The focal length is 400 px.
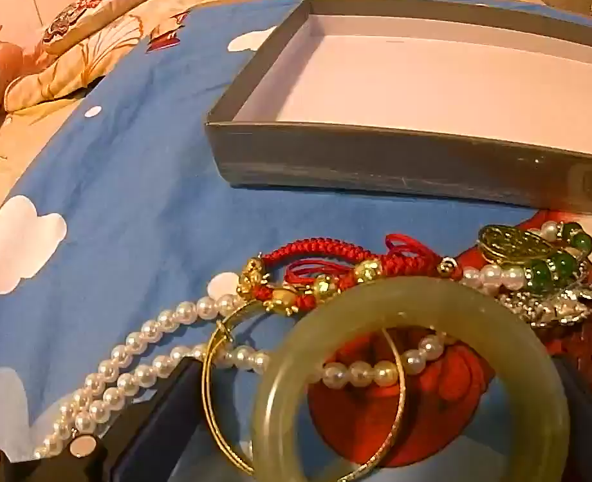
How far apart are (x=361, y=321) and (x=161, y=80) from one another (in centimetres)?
23.7

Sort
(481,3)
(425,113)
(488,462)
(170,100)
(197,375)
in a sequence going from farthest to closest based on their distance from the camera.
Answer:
(481,3) > (170,100) > (425,113) > (197,375) > (488,462)

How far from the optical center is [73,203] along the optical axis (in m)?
0.184

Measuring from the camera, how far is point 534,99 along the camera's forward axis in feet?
0.609

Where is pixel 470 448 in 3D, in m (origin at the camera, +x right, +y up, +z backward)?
(0.045, -0.057, -0.090)

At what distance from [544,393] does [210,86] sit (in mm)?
237

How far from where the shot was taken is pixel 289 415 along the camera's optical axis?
8.0 centimetres

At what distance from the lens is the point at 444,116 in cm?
18.2

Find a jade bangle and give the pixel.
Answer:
[412, 430]

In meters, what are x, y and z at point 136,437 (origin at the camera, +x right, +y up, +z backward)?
(-0.037, -0.042, -0.075)

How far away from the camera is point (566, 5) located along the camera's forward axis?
744mm

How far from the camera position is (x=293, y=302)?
0.122 m

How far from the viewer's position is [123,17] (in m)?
0.681

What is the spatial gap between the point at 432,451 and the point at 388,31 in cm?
26.1

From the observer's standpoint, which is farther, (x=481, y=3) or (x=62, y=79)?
(x=62, y=79)

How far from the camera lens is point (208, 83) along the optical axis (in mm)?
239

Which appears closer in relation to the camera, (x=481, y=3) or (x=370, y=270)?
(x=370, y=270)

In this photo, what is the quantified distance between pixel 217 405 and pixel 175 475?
1.02 inches
